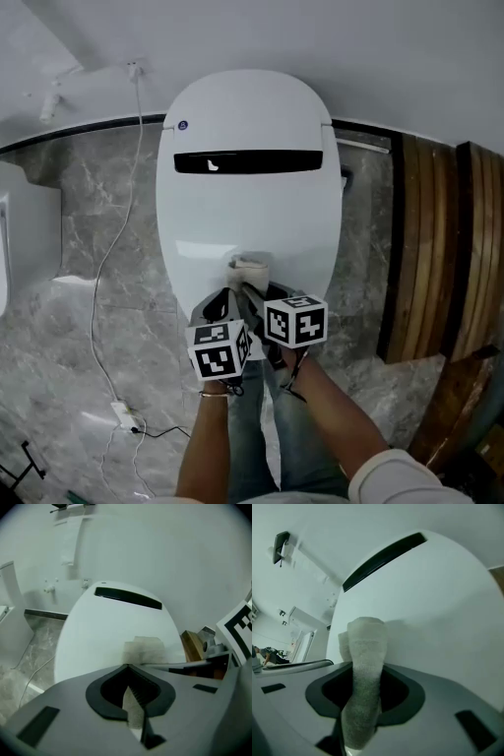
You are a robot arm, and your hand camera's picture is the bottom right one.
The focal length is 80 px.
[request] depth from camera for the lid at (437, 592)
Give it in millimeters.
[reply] Depth: 102 mm.
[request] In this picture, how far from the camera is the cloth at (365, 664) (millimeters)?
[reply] 86 mm.
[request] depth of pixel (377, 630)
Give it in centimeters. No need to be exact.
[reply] It's roughly 9 cm from the lens.
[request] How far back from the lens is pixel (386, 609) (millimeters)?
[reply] I'd estimate 145 mm.
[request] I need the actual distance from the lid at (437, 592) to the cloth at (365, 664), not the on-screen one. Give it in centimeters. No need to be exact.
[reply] Straight line: 13 cm.
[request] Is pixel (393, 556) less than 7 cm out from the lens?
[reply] no
